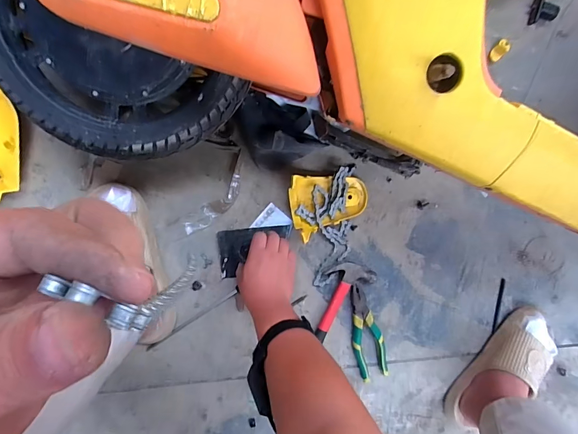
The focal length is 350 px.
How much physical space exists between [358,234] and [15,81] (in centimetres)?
58.7

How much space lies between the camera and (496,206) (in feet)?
2.272

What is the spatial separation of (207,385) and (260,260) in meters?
0.295

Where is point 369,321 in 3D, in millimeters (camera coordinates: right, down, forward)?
(156, 201, 682)

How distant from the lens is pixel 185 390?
669 mm

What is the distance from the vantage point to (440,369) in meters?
0.733

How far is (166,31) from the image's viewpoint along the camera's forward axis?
0.371 meters

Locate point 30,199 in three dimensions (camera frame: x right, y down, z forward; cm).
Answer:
(-44.8, -3.0, 61.0)

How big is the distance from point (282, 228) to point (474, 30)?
41.3 centimetres

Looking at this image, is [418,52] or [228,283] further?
[228,283]

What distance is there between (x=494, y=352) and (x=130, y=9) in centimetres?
82.2

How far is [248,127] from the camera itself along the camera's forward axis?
2.025 feet

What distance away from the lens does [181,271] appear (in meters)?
0.647

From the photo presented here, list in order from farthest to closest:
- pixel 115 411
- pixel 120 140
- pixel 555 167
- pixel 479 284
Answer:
pixel 479 284 → pixel 115 411 → pixel 120 140 → pixel 555 167

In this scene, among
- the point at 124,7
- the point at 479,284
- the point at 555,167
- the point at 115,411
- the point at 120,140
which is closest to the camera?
the point at 124,7

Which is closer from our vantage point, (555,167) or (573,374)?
(555,167)

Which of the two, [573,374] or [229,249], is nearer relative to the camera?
[229,249]

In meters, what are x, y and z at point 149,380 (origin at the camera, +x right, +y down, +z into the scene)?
(-0.260, 0.305, 0.660)

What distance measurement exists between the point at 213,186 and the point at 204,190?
0.063 feet

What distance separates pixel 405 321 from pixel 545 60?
0.590 meters

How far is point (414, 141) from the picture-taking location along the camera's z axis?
43.1cm

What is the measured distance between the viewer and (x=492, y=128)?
1.365 ft

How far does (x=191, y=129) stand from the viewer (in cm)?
49.4
